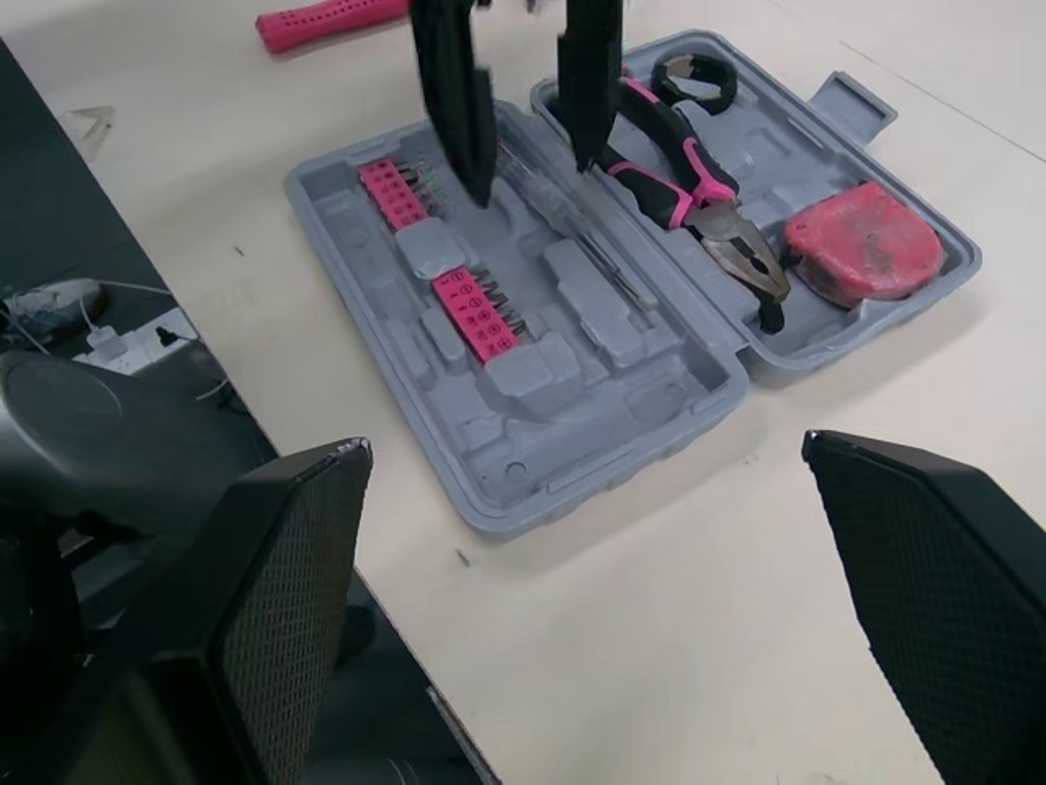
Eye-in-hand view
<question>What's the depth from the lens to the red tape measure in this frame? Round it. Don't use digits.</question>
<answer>Twenty-eight centimetres</answer>
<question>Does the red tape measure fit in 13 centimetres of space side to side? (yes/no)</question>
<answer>Yes</answer>
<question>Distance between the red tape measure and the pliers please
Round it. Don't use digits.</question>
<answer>Eight centimetres</answer>
